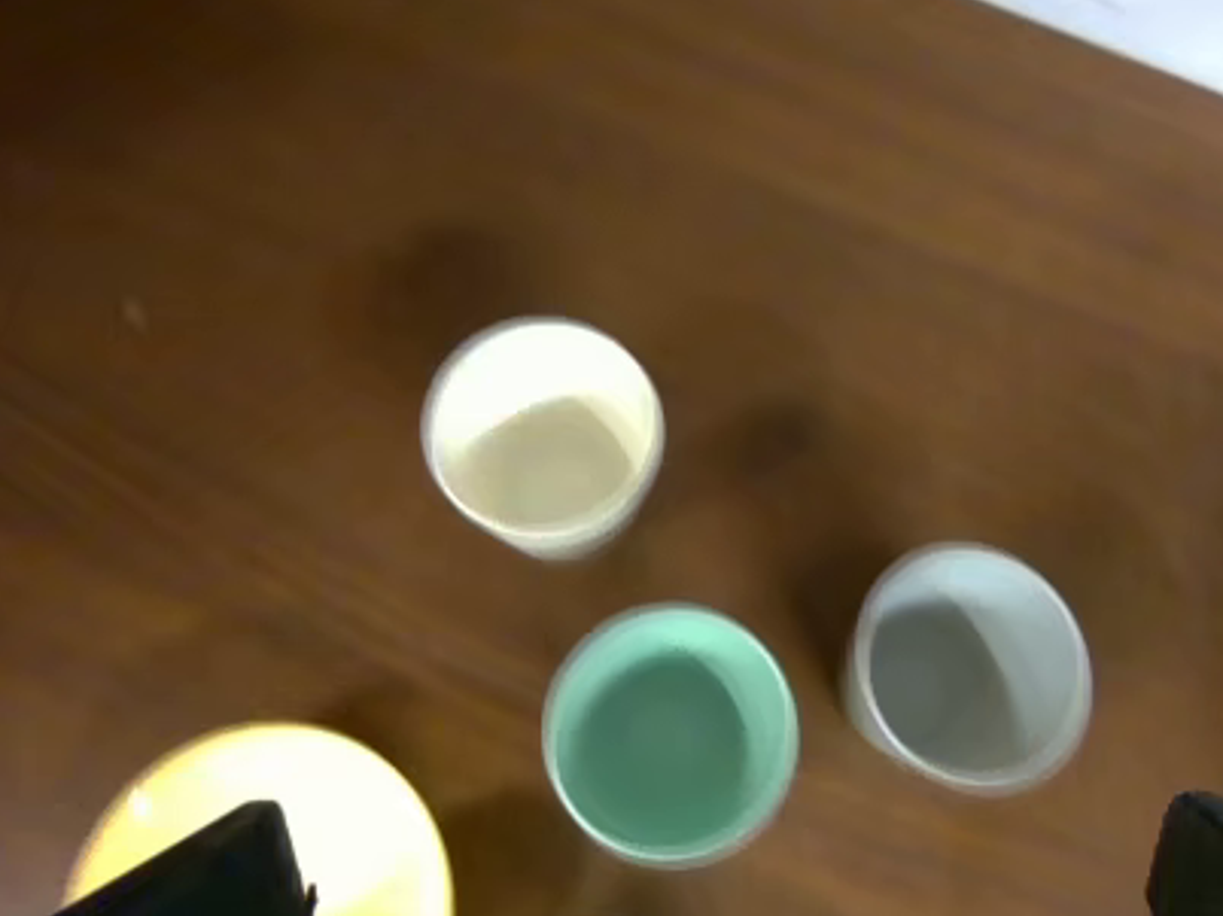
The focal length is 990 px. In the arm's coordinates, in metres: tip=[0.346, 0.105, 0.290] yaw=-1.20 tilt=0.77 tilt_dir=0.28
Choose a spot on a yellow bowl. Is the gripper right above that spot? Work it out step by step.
Yellow bowl: pixel (366, 844)
Going straight down, the gripper lands at: (666, 823)
Offset right in the image ≈ -0.112 m
Offset up in the image ≈ -0.008 m
Image right, in the arm's axes = (cos(yaw), sin(yaw)) = (cos(-1.20), sin(-1.20)) = (0.362, -0.932)
Image up, in the arm's axes = (-sin(yaw), cos(yaw)) = (0.932, 0.362)
Move = offset right · image right + offset up · image up = -0.112 · (0.362, -0.932) + (-0.008) · (0.932, 0.362) = (-0.048, 0.101) m
Goal = tip + move = (0.346, 0.105) + (-0.048, 0.101) = (0.298, 0.206) m
Length of the move = √((-0.048)² + 0.101²) = 0.112 m
Lined up (within 0.02 m)? 0.112 ≥ 0.02, so no
